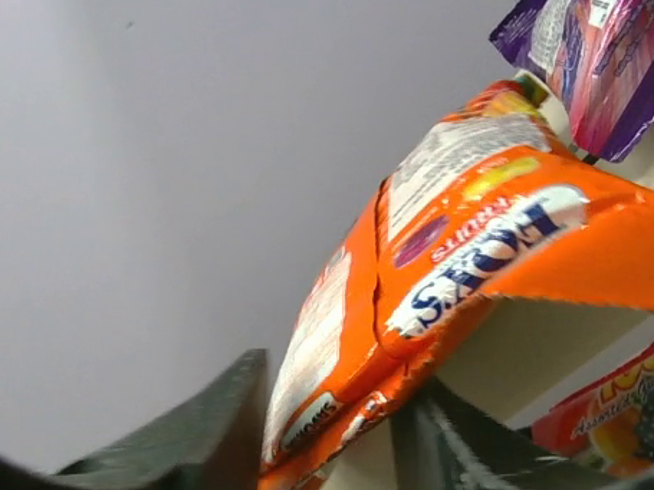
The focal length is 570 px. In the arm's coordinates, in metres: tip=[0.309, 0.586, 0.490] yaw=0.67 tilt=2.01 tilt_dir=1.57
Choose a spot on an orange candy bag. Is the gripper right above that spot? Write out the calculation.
Orange candy bag: pixel (489, 213)
Spot straight below the gripper: (325, 361)
Offset right in the image ≈ 0.049 m
Offset up in the image ≈ -0.035 m, ignoring height (the point only appears above the landing spot because of the viewpoint)
Image right, in the arm's axes = (cos(yaw), sin(yaw)) = (cos(0.67), sin(0.67)) = (0.784, 0.621)
Image up, in the arm's axes = (-sin(yaw), cos(yaw)) = (-0.621, 0.784)
Move = offset right · image right + offset up · image up = 0.049 · (0.784, 0.621) + (-0.035) · (-0.621, 0.784) = (0.060, 0.003) m
Target = tip + move = (0.309, 0.586) + (0.060, 0.003) = (0.369, 0.589) m
Length of the move = √(0.060² + 0.003²) = 0.060 m
Lined up (within 0.02 m)? 0.060 ≥ 0.02, so no
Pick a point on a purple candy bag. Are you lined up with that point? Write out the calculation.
Purple candy bag: pixel (611, 26)
Spot straight below the gripper: (325, 361)
Offset right in the image ≈ 0.096 m
Offset up in the image ≈ -0.027 m, ignoring height (the point only appears above the landing spot because of the viewpoint)
Image right, in the arm's axes = (cos(yaw), sin(yaw)) = (cos(0.67), sin(0.67)) = (0.784, 0.621)
Image up, in the arm's axes = (-sin(yaw), cos(yaw)) = (-0.621, 0.784)
Move = offset right · image right + offset up · image up = 0.096 · (0.784, 0.621) + (-0.027) · (-0.621, 0.784) = (0.092, 0.038) m
Target = tip + move = (0.309, 0.586) + (0.092, 0.038) = (0.401, 0.624) m
Length of the move = √(0.092² + 0.038²) = 0.100 m
Lined up (within 0.02 m)? 0.100 ≥ 0.02, so no
